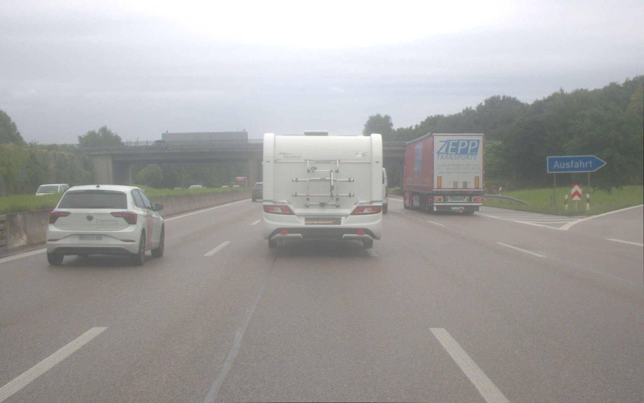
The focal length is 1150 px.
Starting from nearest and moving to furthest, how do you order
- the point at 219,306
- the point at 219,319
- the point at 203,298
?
the point at 219,319, the point at 219,306, the point at 203,298

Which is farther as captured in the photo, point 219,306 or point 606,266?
point 606,266

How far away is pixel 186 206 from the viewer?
185 ft

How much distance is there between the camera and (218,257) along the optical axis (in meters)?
23.5

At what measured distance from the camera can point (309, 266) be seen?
21.4 meters

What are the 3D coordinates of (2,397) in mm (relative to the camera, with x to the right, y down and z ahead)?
(-2243, 1398, 8111)

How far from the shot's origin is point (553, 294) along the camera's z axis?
52.5 ft

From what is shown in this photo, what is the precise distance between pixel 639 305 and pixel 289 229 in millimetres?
8773

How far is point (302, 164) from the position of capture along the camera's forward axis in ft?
72.7

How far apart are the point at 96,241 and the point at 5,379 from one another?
31.7 ft

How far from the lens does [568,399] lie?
8.24 m

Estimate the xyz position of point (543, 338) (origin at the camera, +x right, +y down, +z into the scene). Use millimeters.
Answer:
(2223, 1390, 11425)

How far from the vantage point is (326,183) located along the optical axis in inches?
873

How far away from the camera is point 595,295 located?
15.9 metres

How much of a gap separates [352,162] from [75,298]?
322 inches

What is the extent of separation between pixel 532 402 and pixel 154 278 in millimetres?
10997

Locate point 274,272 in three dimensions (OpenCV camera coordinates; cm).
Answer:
(-78, 127, 1969)

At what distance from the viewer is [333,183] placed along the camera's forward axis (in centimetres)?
2217

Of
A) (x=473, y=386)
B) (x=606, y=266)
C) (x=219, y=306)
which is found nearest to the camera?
(x=473, y=386)

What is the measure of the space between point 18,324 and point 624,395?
670 centimetres

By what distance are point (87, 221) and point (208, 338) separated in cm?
778

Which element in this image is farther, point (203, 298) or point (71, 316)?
point (203, 298)
